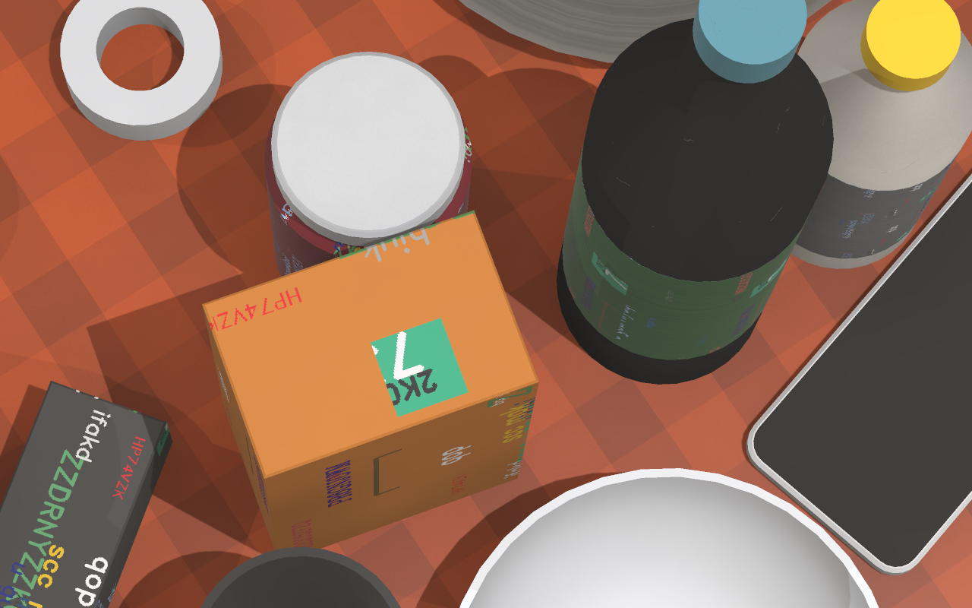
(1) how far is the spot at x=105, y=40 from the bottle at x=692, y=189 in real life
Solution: Best guess: 307 mm.
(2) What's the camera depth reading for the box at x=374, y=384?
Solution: Looks like 1016 mm.
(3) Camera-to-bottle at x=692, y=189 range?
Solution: Its depth is about 981 mm.
